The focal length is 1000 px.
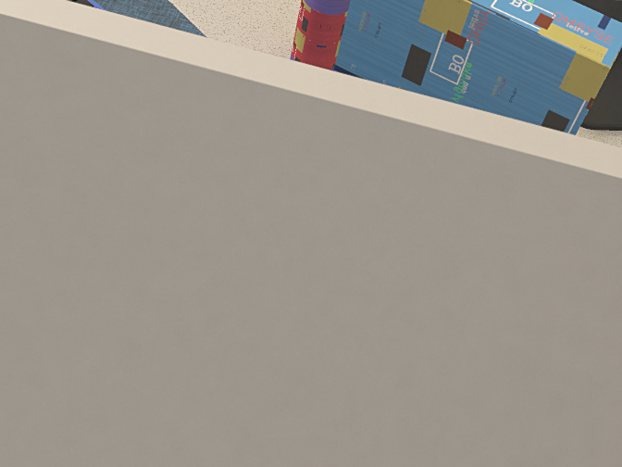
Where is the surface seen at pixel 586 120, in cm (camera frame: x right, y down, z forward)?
(29.9, -12.2, 108.0)

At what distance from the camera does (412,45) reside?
2.442 ft

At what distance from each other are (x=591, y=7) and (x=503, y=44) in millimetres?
566

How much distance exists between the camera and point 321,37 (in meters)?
1.016

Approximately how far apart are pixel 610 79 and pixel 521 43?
1.569 feet

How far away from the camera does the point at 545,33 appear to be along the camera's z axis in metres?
0.687

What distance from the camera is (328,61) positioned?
3.426 feet

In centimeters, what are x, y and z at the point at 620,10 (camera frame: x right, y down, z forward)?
(38.0, -27.3, 121.8)

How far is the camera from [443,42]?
728mm

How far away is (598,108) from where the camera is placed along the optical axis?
3.595 feet

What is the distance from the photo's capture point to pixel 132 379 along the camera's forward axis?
2.195 ft

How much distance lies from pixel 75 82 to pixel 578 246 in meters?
0.254

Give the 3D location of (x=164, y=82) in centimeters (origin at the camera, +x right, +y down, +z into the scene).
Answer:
(-6.7, -6.9, 45.9)

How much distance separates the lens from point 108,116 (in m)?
0.483

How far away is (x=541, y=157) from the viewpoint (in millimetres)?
446

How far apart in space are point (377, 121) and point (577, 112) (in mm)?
309

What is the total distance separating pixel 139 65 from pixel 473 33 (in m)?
0.329
